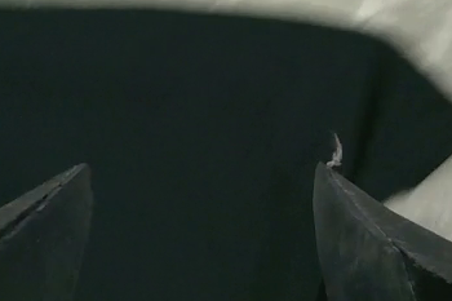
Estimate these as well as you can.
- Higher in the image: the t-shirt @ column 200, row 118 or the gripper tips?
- The t-shirt @ column 200, row 118.
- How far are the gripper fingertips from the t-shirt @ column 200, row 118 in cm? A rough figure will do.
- 16 centimeters.
